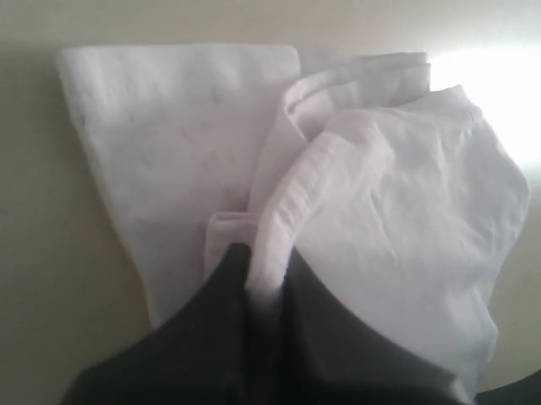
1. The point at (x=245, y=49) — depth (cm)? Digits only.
17.5
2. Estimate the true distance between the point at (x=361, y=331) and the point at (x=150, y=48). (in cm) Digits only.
11.9
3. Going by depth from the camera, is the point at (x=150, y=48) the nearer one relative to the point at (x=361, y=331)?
no
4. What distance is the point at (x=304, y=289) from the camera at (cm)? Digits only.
8.7
